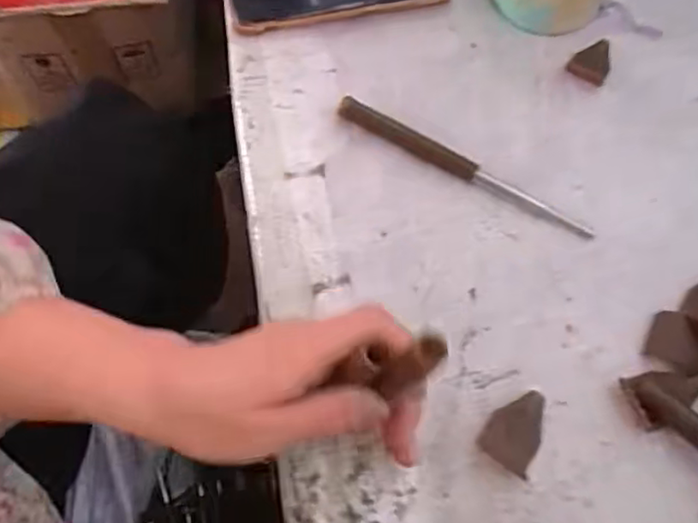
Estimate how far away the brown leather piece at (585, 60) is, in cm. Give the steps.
Edges: (597, 41), (597, 87)
Physical span parallel to the image plane: about 3.2 cm
Apparent span = 87 - 41 = 46 px
Focal length: about 610 px
Distance from the camera = focal length * physical span / apparent span = 610 * 3.2 / 46 = 42.4 cm
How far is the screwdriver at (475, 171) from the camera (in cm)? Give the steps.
Edges: (339, 103), (593, 238)
Physical span parallel to the image plane: about 18.1 cm
Apparent span = sqrt((593 - 339)^2 + (238 - 103)^2) = 288 px
Distance from the camera = focal length * physical span / apparent span = 610 * 18.1 / 288 = 38.3 cm
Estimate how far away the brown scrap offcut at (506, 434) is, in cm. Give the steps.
Edges: (536, 390), (499, 465)
Physical span parallel to the image plane: about 4.3 cm
Apparent span = sqrt((536 - 499)^2 + (465 - 390)^2) = 84 px
Distance from the camera = focal length * physical span / apparent span = 610 * 4.3 / 84 = 31.2 cm
